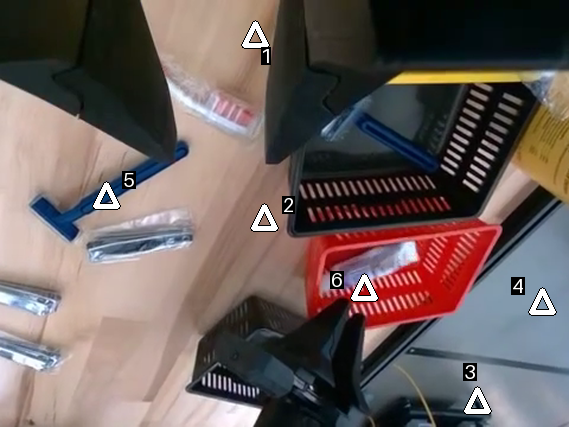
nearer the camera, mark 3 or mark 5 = mark 5
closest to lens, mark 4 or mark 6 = mark 6
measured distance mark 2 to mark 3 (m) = 3.548
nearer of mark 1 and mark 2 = mark 1
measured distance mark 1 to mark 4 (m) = 2.745
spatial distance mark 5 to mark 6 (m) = 0.252
